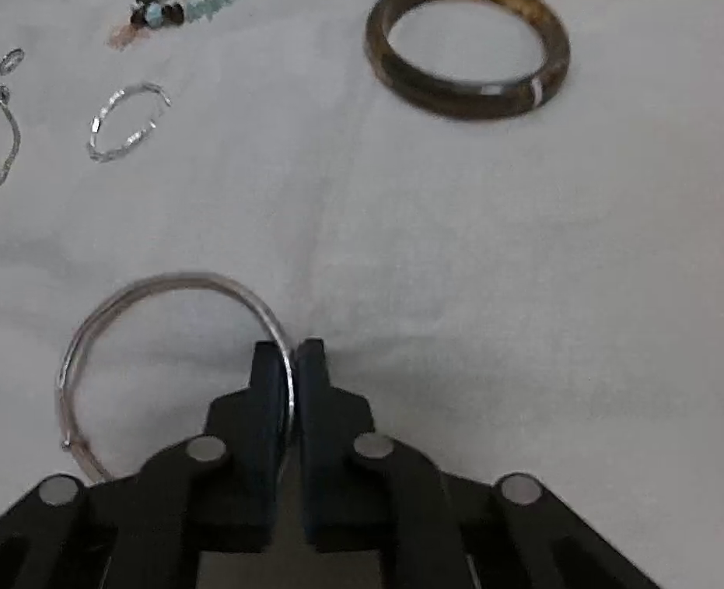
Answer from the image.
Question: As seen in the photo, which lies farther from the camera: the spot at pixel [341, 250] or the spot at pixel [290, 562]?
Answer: The spot at pixel [341, 250].

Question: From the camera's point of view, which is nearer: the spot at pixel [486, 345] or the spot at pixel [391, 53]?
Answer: The spot at pixel [486, 345].

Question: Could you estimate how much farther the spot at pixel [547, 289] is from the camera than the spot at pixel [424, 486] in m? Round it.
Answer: Roughly 0.04 metres.

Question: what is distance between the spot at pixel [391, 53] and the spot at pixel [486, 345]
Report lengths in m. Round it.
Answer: Roughly 0.10 metres.

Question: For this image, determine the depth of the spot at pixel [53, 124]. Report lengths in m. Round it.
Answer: Roughly 0.17 metres.

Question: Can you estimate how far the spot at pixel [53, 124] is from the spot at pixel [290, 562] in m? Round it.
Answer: Roughly 0.20 metres.

